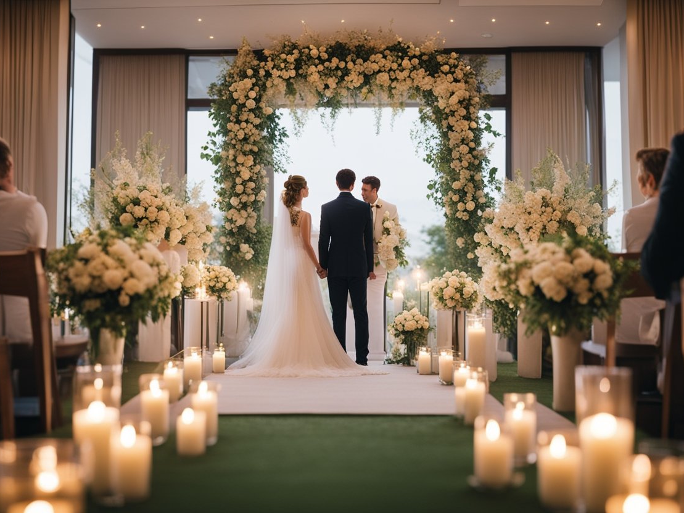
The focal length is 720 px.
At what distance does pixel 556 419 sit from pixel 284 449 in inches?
67.1

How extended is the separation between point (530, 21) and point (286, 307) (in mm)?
4527

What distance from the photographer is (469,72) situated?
8524 millimetres

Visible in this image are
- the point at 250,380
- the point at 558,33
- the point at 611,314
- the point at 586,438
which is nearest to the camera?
the point at 586,438

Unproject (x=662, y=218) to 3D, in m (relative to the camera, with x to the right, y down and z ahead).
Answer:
(1.17, -0.14, 2.65)

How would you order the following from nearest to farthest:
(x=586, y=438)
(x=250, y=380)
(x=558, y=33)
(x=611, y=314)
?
(x=586, y=438) < (x=611, y=314) < (x=250, y=380) < (x=558, y=33)

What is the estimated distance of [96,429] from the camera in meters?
2.50

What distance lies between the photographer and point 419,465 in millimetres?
3041

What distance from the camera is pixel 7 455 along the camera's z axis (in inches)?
66.7

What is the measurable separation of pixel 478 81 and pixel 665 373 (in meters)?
5.93

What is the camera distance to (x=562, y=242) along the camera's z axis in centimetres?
457

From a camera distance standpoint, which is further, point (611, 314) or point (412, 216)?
point (412, 216)

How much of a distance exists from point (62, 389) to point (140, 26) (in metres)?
5.93

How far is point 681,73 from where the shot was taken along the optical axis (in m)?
7.63

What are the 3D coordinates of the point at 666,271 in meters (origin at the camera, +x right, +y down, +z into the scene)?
(1.20, 0.06, 2.69)

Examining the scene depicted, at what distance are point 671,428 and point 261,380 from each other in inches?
128

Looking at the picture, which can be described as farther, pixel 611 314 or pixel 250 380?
pixel 250 380

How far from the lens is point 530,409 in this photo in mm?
2893

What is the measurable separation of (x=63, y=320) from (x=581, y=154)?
690 centimetres

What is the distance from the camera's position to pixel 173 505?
2.44m

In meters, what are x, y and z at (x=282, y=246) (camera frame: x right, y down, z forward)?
(-0.57, -0.09, 6.86)

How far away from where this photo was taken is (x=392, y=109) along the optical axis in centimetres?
861

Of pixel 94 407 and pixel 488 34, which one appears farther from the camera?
pixel 488 34
